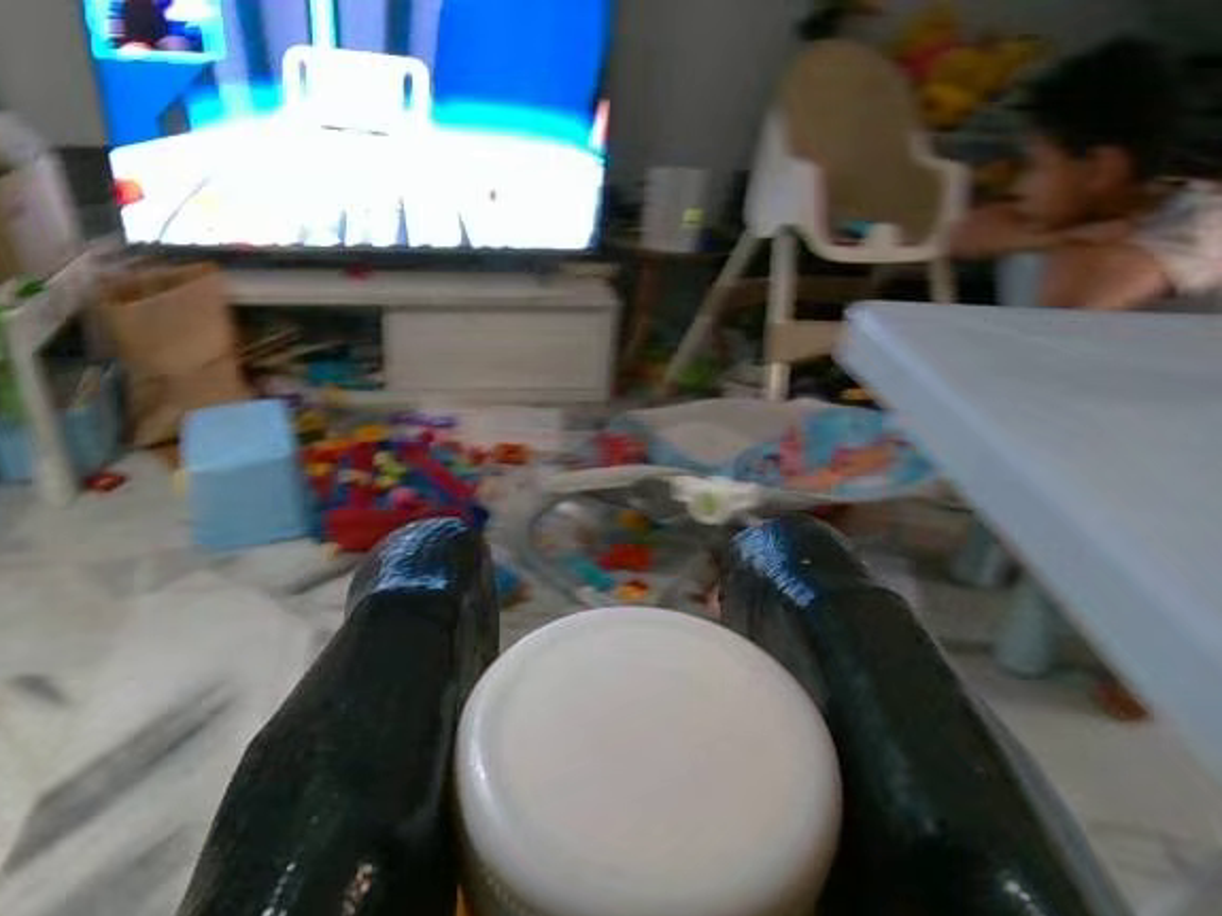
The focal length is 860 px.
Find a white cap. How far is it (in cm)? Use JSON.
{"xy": [647, 774], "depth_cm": 6.2}
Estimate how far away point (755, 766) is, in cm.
6.3
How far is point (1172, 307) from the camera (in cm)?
108.0
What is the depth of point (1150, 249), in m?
1.067
